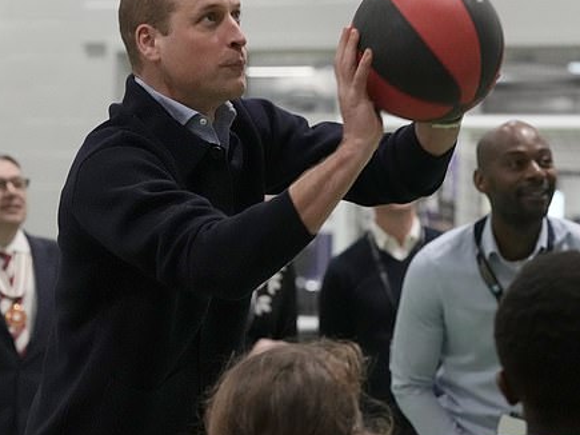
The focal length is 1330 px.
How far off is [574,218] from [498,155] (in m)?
2.59

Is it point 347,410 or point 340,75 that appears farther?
point 340,75

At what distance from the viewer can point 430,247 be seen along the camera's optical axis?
4.44 meters

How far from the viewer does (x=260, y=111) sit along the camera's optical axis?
2.94 m

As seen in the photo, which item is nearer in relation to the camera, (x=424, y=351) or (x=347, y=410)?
(x=347, y=410)

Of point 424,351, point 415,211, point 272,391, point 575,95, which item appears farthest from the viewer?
point 575,95

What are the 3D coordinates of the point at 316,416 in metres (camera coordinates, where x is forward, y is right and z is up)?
(1.96, 0.04, -0.29)

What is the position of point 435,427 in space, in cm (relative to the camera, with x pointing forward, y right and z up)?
(427, 46, -67)

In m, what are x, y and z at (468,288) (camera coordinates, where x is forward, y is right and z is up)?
(4.32, 0.58, -0.23)

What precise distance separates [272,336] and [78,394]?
100.0 inches

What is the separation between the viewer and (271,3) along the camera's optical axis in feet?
25.7

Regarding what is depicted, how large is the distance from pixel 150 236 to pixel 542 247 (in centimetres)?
219

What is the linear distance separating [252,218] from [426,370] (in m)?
2.17

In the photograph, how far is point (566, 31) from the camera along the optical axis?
7.37 m

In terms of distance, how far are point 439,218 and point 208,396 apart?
363cm

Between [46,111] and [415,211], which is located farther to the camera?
[46,111]

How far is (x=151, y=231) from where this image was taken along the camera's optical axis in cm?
239

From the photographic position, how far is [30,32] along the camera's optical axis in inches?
323

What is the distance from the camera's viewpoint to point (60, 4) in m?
8.16

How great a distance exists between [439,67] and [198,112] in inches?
20.8

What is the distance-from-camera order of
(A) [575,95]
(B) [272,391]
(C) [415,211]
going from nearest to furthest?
1. (B) [272,391]
2. (C) [415,211]
3. (A) [575,95]

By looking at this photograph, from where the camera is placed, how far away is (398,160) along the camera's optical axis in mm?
2743

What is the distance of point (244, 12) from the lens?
25.6ft
